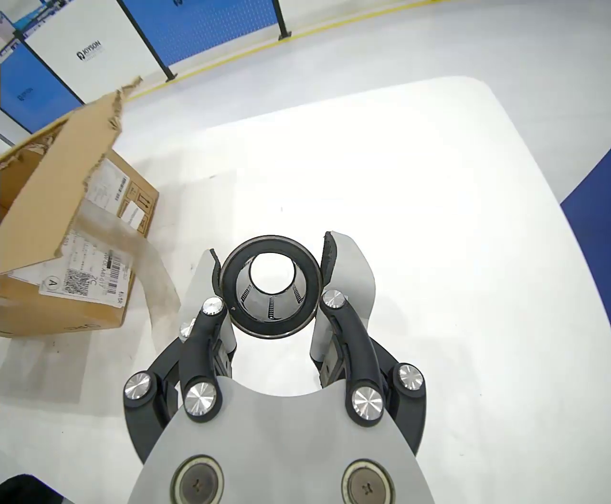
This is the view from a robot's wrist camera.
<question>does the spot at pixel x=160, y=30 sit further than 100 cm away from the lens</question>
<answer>yep</answer>
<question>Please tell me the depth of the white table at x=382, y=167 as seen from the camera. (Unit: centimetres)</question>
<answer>30.5</answer>
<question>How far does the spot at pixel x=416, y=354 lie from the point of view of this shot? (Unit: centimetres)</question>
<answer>19.7</answer>
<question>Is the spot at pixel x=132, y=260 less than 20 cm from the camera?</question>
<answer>nope</answer>
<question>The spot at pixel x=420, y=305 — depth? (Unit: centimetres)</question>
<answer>21.5</answer>
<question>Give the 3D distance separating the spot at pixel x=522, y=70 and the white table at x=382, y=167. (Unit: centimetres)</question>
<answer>184.4</answer>
